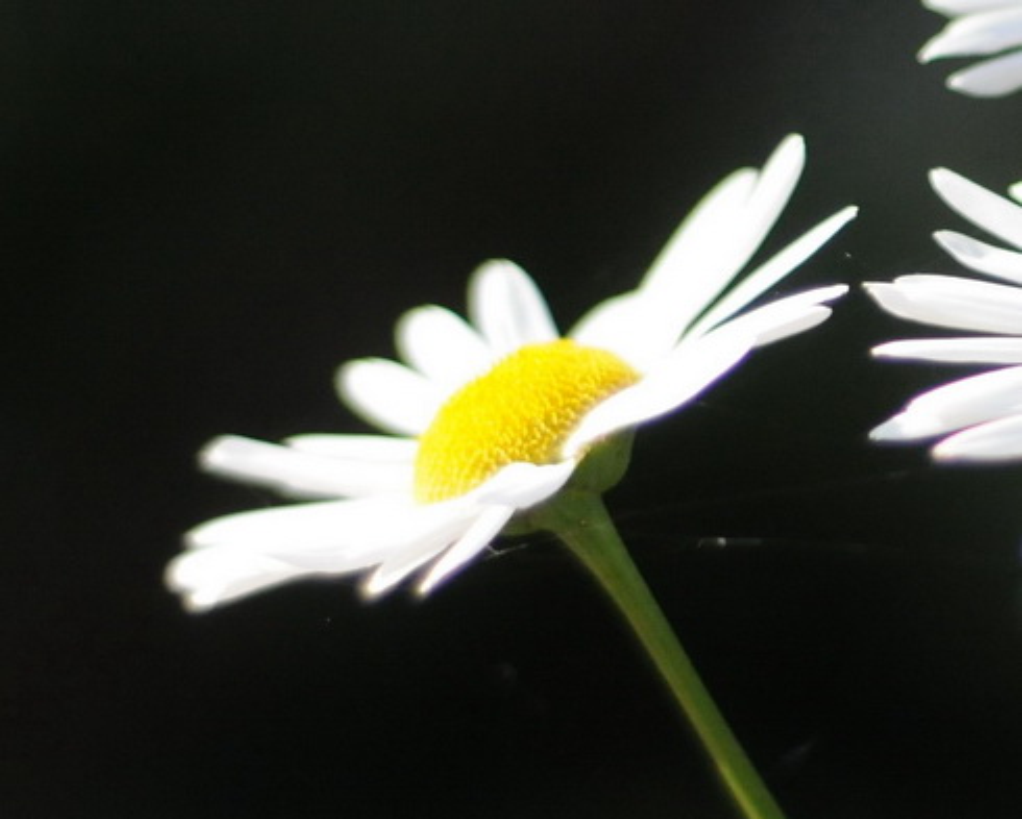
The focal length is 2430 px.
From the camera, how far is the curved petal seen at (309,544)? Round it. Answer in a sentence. Seen from the camera, the curved petal seen at (309,544) lies at a depth of 5 in.
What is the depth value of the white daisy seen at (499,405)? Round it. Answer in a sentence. The z-distance from the camera to the white daisy seen at (499,405) is 5 in.
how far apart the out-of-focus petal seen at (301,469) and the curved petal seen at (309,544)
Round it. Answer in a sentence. Measured in 3D, the distance from the out-of-focus petal seen at (301,469) to the curved petal seen at (309,544) is 1 in.
